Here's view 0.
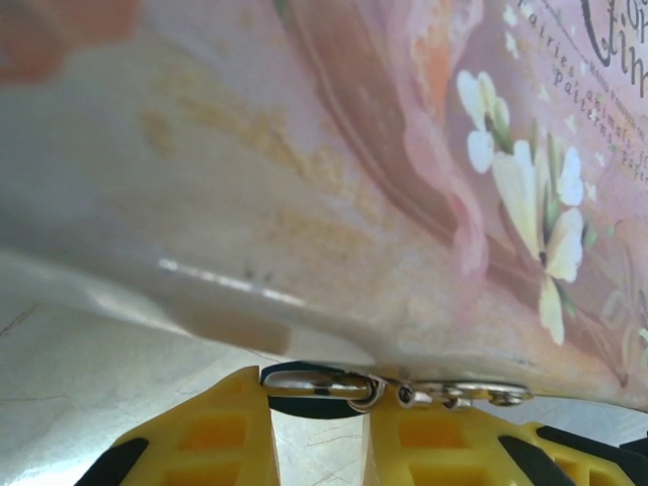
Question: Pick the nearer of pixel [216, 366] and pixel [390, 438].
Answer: pixel [390, 438]

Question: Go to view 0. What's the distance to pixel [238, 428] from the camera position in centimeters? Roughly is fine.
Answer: 7

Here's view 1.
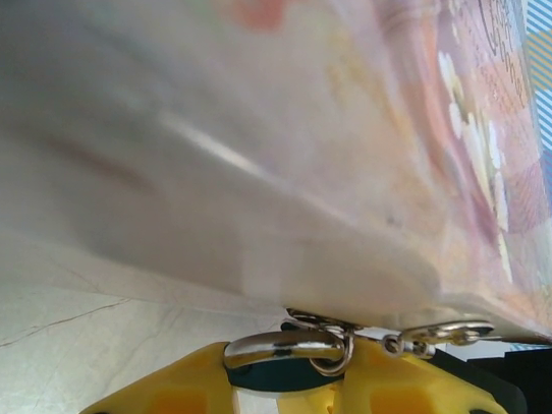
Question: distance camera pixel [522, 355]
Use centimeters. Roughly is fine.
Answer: 14

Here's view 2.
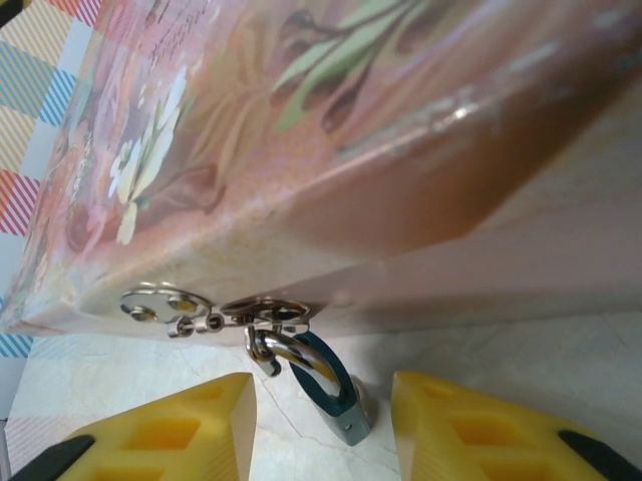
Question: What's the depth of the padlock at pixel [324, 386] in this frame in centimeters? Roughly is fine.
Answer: 10

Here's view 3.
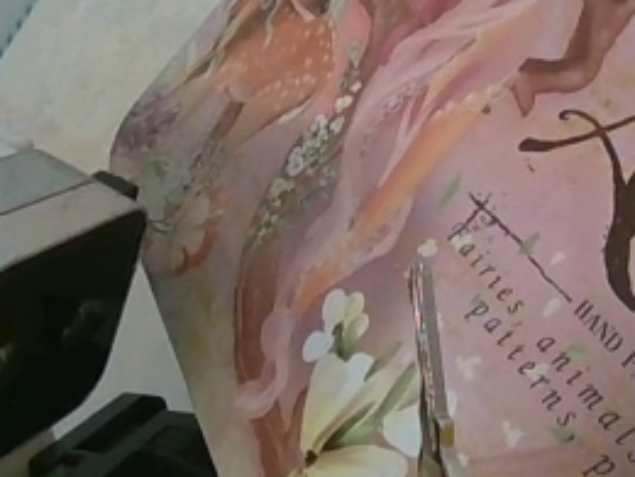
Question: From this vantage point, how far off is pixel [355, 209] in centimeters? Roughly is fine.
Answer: 16

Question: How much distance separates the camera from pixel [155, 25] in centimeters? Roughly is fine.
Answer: 49

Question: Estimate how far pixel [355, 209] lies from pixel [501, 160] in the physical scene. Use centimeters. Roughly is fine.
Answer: 3

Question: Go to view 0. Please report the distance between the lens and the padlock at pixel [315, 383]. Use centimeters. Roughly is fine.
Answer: 8

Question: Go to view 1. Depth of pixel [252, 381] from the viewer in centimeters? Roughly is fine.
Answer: 8

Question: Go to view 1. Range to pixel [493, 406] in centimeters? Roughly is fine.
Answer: 6

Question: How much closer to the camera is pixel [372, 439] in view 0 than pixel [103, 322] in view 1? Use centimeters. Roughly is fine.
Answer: 7

